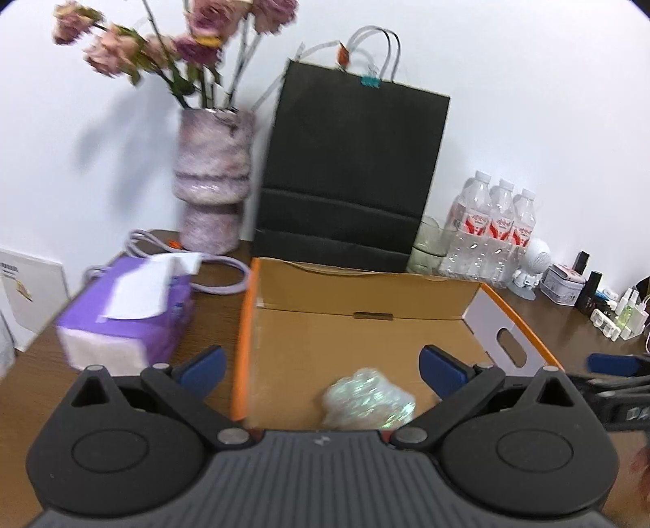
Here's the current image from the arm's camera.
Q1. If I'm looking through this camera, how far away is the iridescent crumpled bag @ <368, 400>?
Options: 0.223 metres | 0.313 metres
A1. 0.223 metres

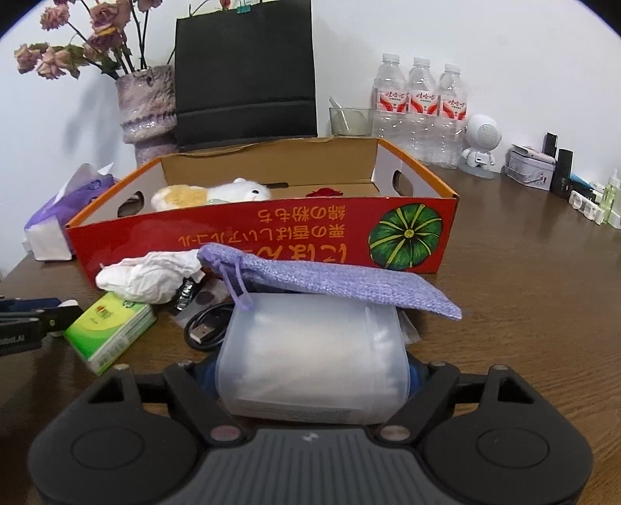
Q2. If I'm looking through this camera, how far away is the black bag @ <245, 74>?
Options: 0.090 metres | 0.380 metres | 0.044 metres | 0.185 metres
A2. 0.380 metres

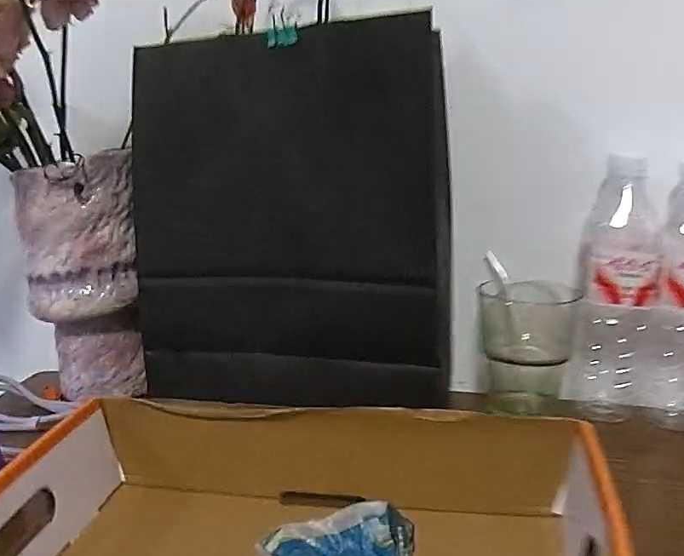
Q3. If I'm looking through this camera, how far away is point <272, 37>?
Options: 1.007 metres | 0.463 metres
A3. 0.463 metres

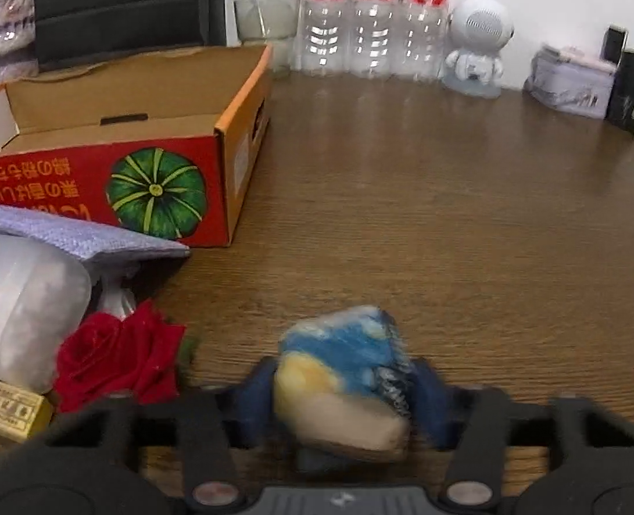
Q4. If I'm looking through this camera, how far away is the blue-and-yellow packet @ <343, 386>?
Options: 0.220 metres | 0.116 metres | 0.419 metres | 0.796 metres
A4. 0.116 metres

